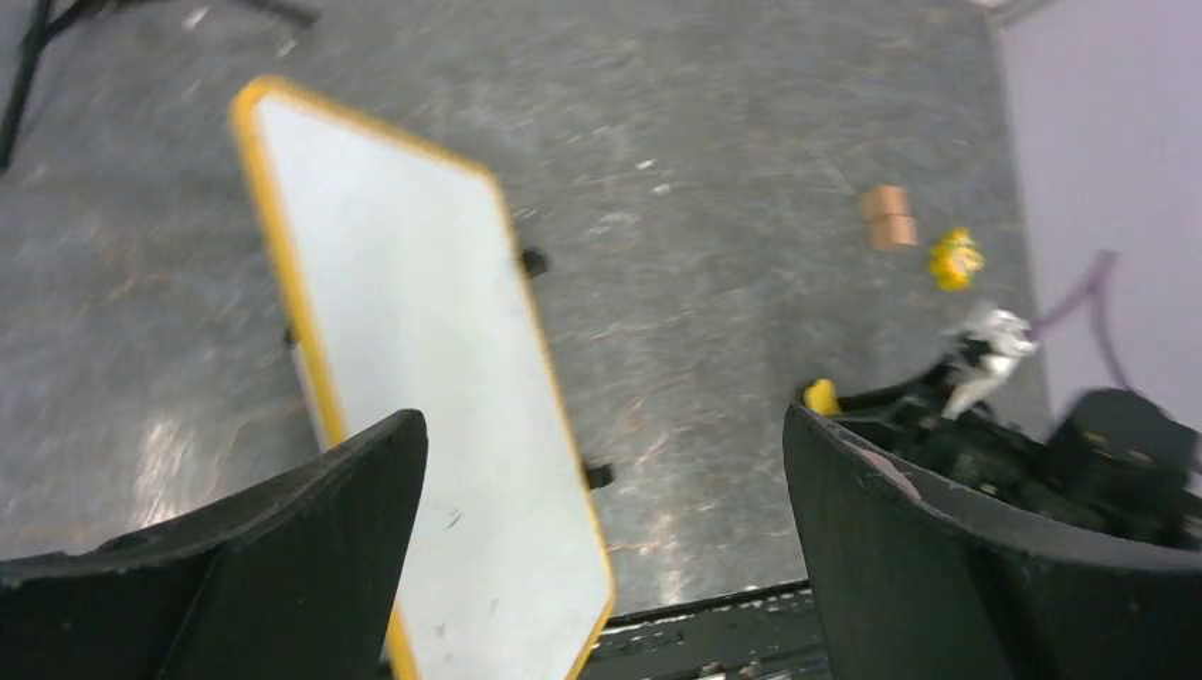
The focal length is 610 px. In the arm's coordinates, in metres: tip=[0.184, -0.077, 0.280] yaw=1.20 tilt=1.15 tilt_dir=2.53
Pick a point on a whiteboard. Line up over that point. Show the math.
Whiteboard: at (427, 369)
Going straight down, the gripper lands at: (448, 443)
Gap right in the image ≈ -0.012 m
Gap up in the image ≈ 0.033 m
Image right, in the arm's axes = (cos(yaw), sin(yaw)) = (cos(1.20), sin(1.20)) = (0.362, 0.932)
Image up, in the arm's axes = (-sin(yaw), cos(yaw)) = (-0.932, 0.362)
Move = gap right · image right + gap up · image up = -0.012 · (0.362, 0.932) + 0.033 · (-0.932, 0.362) = (-0.035, 0.001) m
Target = tip + move = (0.184, -0.077) + (-0.035, 0.001) = (0.149, -0.076) m
Distance to move = √((-0.035)² + 0.001²) = 0.035 m
Lined up already (within 0.02 m)? 0.035 ≥ 0.02, so no
